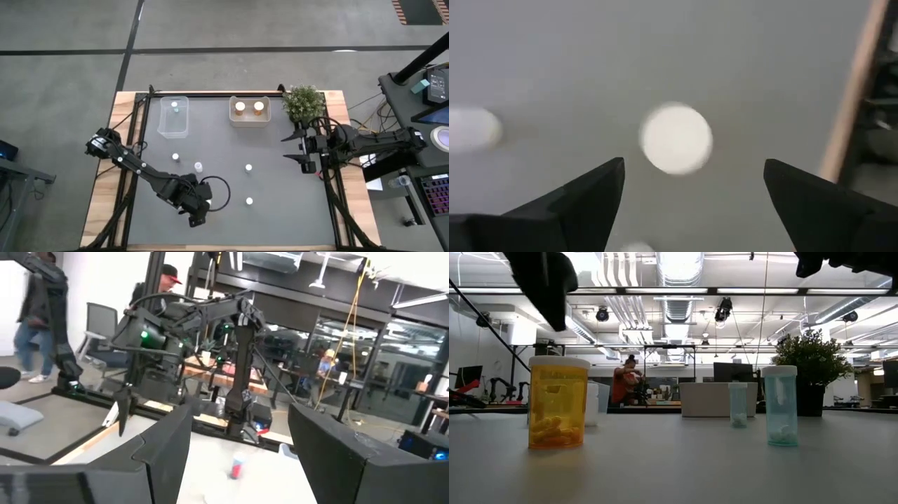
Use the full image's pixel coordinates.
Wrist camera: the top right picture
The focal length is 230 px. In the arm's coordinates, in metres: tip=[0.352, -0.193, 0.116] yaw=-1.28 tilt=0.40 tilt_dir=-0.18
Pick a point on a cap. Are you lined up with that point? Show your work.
Cap: pixel (676, 137)
Where the gripper would land: (679, 157)
Offset right in the image ≈ -0.001 m
Offset up in the image ≈ 0.013 m
Image right, in the arm's axes = (cos(yaw), sin(yaw)) = (cos(-1.28), sin(-1.28)) = (0.287, -0.958)
Image up, in the arm's axes = (-sin(yaw), cos(yaw)) = (0.958, 0.287)
Move = offset right × image right + offset up × image up = -0.001 × (0.287, -0.958) + 0.013 × (0.958, 0.287) = (0.012, 0.005) m
Target = tip + move = (0.352, -0.193) + (0.012, 0.005) = (0.364, -0.188) m
Distance to move = √(0.012² + 0.005²) = 0.013 m
Lined up (within 0.02 m)? 0.013 < 0.02, so yes
